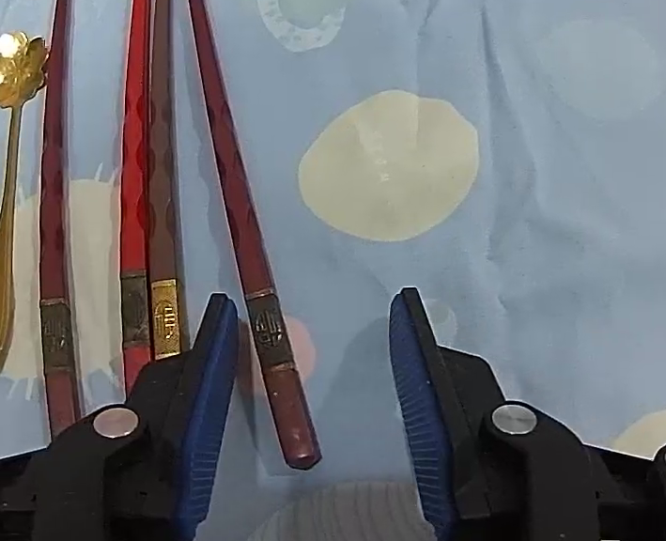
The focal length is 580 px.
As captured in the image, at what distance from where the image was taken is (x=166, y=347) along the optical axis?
129mm

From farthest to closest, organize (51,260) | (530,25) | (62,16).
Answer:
(62,16)
(530,25)
(51,260)

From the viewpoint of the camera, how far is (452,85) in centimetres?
15.6

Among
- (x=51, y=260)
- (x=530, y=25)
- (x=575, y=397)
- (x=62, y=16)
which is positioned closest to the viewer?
(x=575, y=397)

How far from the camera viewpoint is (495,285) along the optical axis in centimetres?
13.1

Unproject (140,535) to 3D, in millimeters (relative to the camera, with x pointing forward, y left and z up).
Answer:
(70, 25, -37)

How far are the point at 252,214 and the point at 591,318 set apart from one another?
0.09m

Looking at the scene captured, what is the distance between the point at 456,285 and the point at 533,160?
0.133ft

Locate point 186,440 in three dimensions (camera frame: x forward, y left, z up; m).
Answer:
(0.082, 0.021, -0.026)

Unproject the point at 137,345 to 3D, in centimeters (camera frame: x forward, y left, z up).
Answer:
(13.0, 4.5, -1.8)

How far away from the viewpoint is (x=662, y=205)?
0.438 ft

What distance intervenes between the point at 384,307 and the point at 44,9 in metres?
0.18

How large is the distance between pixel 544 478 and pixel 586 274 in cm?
7.2

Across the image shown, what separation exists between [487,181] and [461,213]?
0.038ft

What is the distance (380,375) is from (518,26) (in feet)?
0.37

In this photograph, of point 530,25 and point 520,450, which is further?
point 530,25

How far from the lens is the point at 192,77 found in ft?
0.55

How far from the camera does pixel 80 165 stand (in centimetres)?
15.8

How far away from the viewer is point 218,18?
0.588 ft

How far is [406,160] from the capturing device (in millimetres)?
148

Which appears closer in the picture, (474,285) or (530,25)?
(474,285)

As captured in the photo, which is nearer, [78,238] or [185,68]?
[78,238]

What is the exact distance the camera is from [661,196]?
0.441ft
